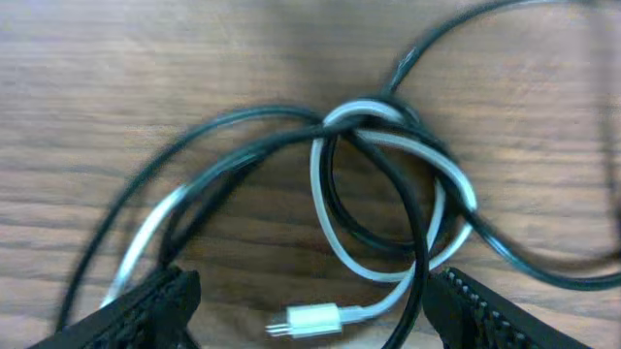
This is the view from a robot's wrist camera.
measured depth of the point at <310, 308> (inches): 5
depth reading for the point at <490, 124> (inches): 5
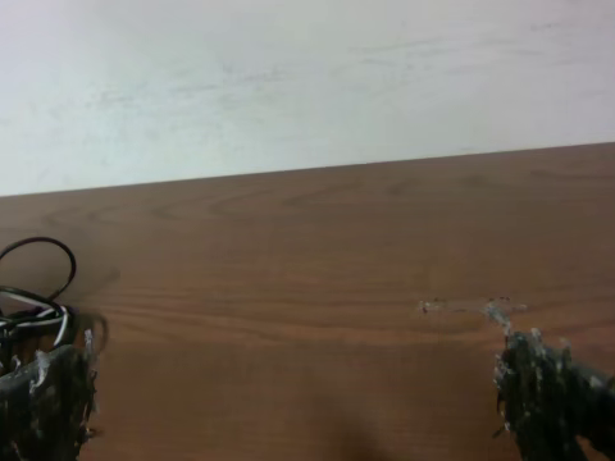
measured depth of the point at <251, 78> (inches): 23
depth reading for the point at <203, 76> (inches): 23
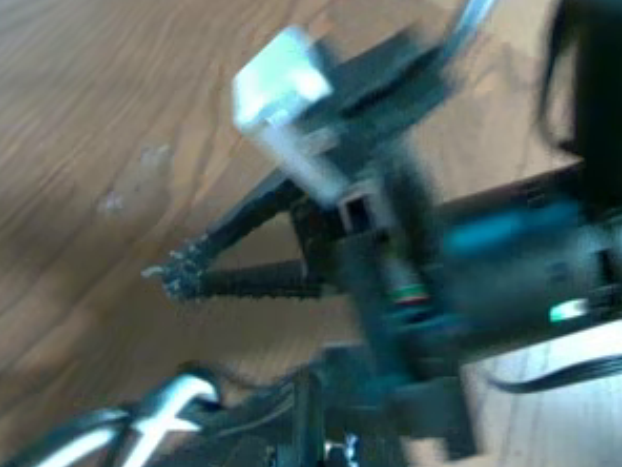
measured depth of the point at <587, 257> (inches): 8
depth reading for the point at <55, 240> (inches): 16
